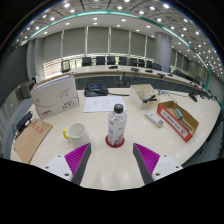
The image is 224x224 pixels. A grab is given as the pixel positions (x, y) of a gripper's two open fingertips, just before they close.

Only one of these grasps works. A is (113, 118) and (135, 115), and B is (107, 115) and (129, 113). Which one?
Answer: B

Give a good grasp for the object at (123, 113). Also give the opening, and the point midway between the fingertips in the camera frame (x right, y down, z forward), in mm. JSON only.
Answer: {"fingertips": [[106, 112], [129, 115]], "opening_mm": 78, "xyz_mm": [16, 8, 288]}

